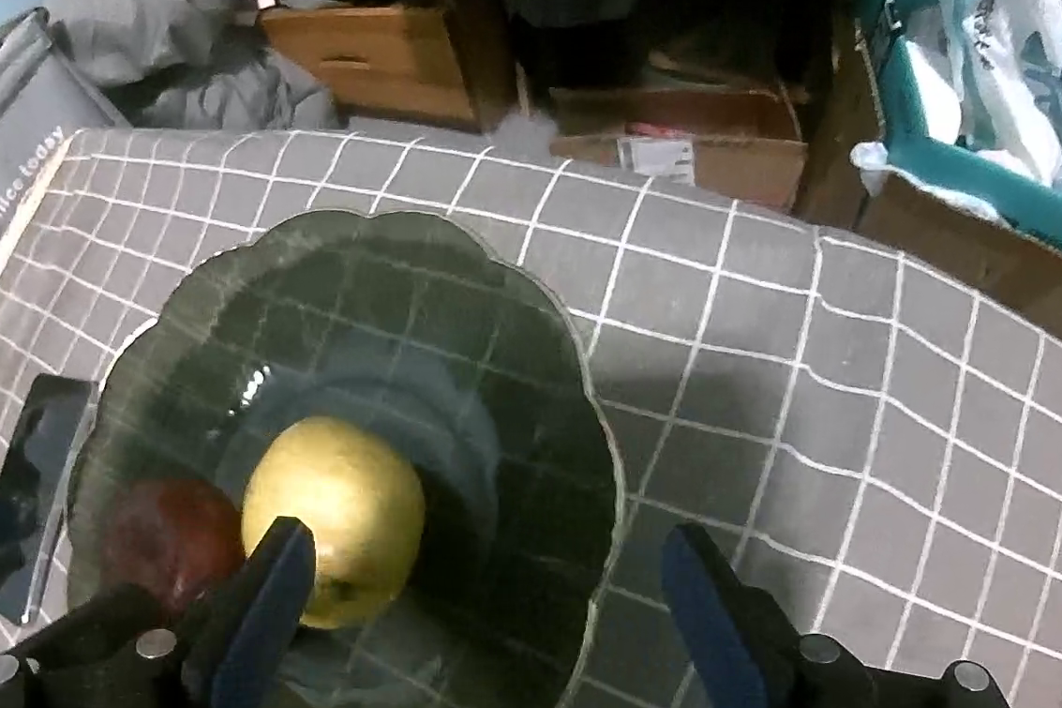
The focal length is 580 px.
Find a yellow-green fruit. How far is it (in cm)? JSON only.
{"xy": [330, 476], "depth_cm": 17.3}
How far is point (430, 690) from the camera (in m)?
0.194
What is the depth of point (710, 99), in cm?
55.4
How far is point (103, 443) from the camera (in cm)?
23.6
